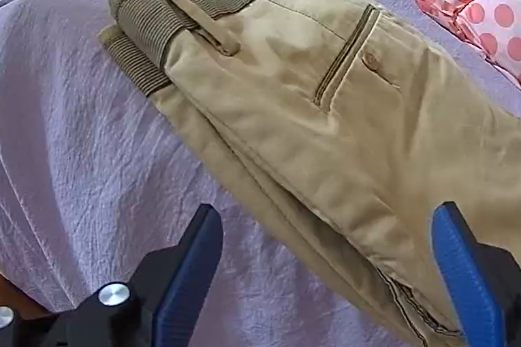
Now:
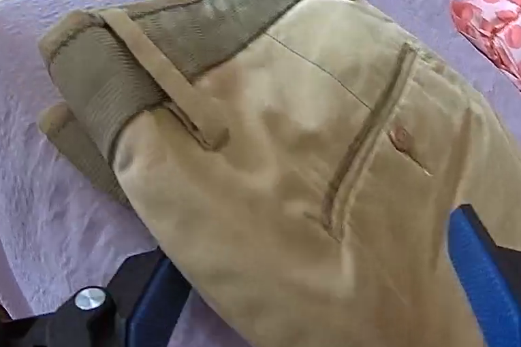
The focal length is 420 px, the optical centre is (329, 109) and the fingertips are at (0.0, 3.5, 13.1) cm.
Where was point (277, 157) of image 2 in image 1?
[277, 62]
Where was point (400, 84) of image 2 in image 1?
[368, 27]
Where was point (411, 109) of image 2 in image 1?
[377, 44]
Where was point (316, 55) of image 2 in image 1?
[300, 7]
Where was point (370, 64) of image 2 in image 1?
[342, 13]
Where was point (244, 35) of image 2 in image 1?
out of view
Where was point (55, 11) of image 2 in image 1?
out of view
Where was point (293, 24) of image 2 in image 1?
out of view
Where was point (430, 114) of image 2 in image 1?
[394, 49]
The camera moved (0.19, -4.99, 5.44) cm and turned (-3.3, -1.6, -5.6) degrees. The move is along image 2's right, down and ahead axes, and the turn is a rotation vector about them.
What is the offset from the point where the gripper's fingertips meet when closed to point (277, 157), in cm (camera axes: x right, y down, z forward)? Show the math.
Match in image 1: (277, 62)
Lens distortion: small
With the camera's turn undone = (277, 62) rotated by (3.3, 1.6, 5.6) degrees = (295, 33)
Disparity in y = 33 - 157 = -124 px
Pixels from centre = 33 - 109 = -76 px
Depth = (focal length * move down - pixels from centre * move ahead) / disparity = (420 * (-4.99) - (-76) * 5.44) / (-124) = (-2095.8 - (-413.44)) / (-124) = -1682.36 / (-124) = 13.6 cm
Right of the camera = (x - centre x) * depth / focal length = (277 - 329) * 13.6 / 420 = -1.7 cm
Down from the camera = (y - centre y) * depth / focal length = (157 - 109) * 13.6 / 420 = 1.6 cm
From the fingertips = (right, down, depth) - fingertips = (-1.7, 1.6, 13.6) - (0.0, 3.5, 13.1) = (-1.7, -1.9, 0.5) cm
Would the fingertips close on that exact spot? maybe
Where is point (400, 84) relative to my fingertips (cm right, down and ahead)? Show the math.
Match in image 1: (368, 27)
Lens distortion: small
With the camera's turn undone = (368, 27) rotated by (3.3, 1.6, 5.6) degrees = (390, 6)
Disparity in y = 6 - 84 = -78 px
Pixels from centre = 6 - 109 = -103 px
Depth = (focal length * move down - pixels from centre * move ahead) / disparity = (420 * (-4.99) - (-103) * 5.44) / (-78) = (-2095.8 - (-560.32)) / (-78) = -1535.48 / (-78) = 19.7 cm
Right of the camera = (x - centre x) * depth / focal length = (400 - 329) * 19.7 / 420 = 3.3 cm
Down from the camera = (y - centre y) * depth / focal length = (84 - 109) * 19.7 / 420 = -1.2 cm
From the fingertips = (right, down, depth) - fingertips = (3.3, -1.2, 19.7) - (0.0, 3.5, 13.1) = (3.3, -4.7, 6.6) cm
Would the fingertips close on that exact spot? no
